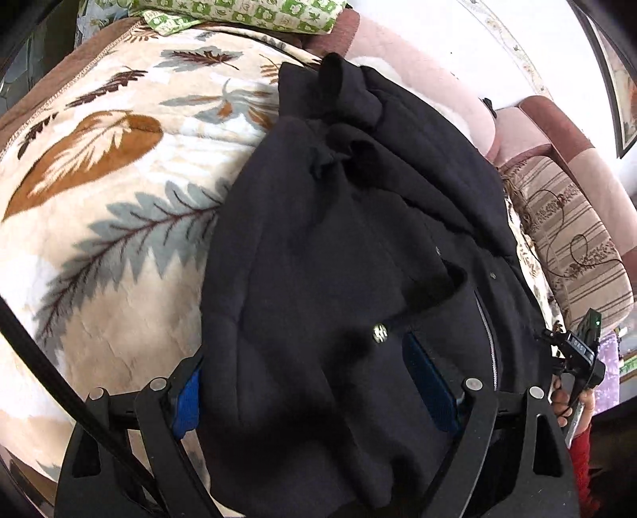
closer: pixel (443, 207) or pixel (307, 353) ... pixel (307, 353)
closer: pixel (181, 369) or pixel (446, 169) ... pixel (181, 369)
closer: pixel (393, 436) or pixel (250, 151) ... pixel (393, 436)
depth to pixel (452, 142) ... 252 mm
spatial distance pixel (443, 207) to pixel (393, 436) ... 233 mm
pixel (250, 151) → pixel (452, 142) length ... 248 mm
